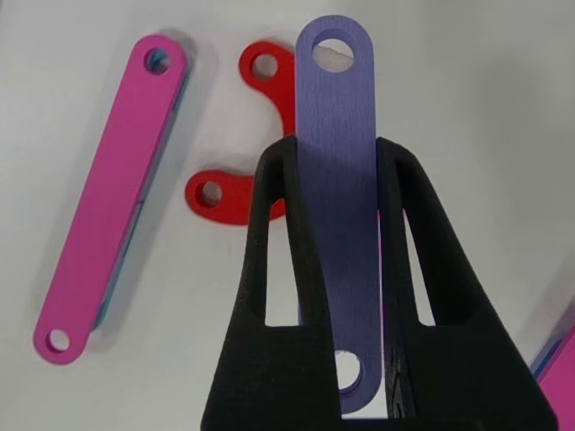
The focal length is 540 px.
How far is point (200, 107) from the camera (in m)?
0.205
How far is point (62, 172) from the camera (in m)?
0.212
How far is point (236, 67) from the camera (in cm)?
20.3
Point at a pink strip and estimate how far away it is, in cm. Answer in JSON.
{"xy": [140, 113], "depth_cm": 19.5}
